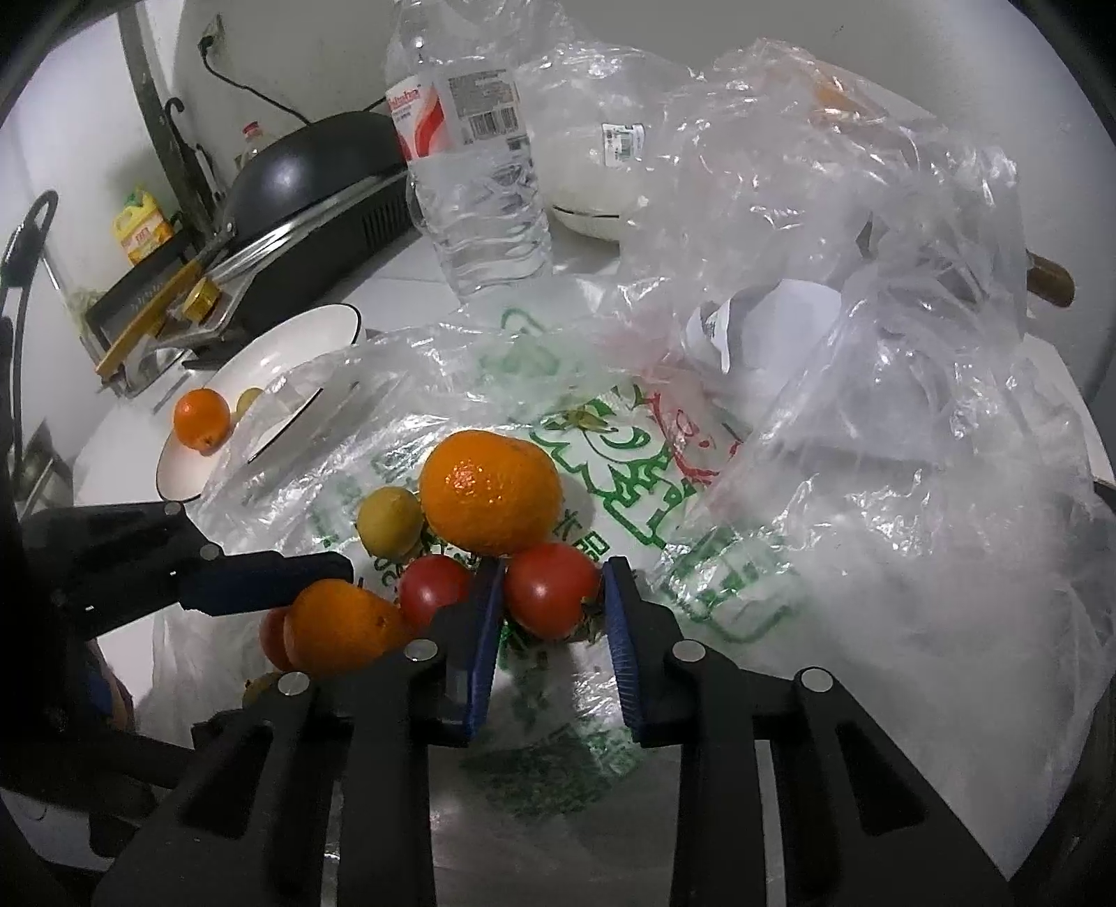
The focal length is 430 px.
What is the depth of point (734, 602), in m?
0.11
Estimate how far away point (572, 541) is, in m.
0.14
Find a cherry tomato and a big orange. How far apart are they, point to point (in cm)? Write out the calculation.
Cherry tomato: pixel (552, 590), depth: about 11.0 cm
Big orange: pixel (490, 492), depth: about 11.8 cm
Difference across the image: about 3.1 cm
Depth difference = 11.8 - 11.0 = 0.8 cm
Total distance = sqrt(difference across the image^2 + depth difference^2) = sqrt(3.1^2 + 0.8^2) = 3.2 cm
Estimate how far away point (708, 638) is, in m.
0.11
